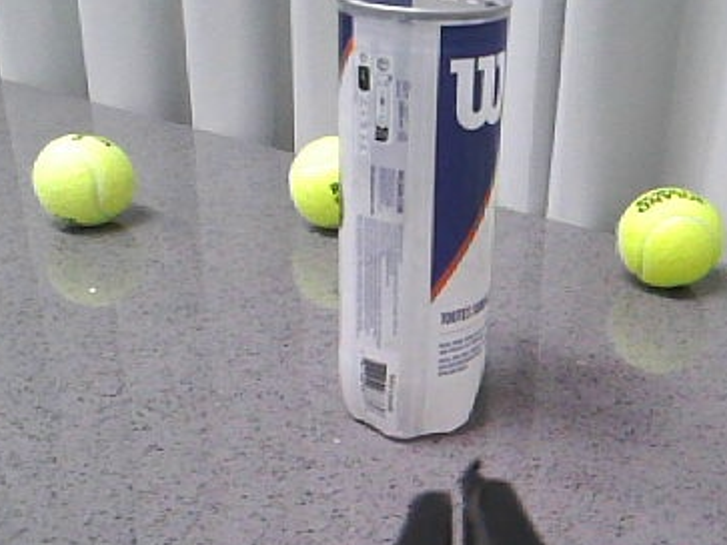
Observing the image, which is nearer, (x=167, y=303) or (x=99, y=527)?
(x=99, y=527)

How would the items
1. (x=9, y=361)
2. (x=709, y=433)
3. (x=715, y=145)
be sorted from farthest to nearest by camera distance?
(x=715, y=145)
(x=9, y=361)
(x=709, y=433)

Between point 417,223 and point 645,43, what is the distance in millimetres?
350

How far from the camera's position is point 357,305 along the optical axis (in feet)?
1.509

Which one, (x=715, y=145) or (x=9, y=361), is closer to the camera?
(x=9, y=361)

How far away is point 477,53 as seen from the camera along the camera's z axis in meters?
0.406

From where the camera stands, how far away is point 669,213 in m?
0.623

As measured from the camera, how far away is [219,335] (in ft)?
1.931

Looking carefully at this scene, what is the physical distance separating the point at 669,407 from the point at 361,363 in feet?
0.559

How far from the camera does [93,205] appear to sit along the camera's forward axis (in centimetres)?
71.9

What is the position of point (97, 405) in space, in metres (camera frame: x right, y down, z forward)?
(-0.136, 0.068, 0.519)

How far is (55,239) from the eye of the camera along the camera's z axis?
0.723 metres

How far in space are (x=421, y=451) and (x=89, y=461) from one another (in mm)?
156

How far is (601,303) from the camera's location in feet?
2.063

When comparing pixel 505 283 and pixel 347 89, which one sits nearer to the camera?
pixel 347 89

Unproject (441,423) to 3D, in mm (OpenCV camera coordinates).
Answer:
(38, 74, 481)

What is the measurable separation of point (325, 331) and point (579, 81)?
0.927ft

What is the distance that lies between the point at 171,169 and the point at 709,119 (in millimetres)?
451

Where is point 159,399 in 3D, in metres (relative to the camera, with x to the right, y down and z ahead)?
(-0.105, 0.066, 0.523)

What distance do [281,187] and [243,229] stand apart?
97 millimetres

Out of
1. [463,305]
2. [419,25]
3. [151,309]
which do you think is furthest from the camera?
[151,309]

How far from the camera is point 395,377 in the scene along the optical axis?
18.36 inches

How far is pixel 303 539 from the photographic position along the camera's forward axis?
1.370 ft
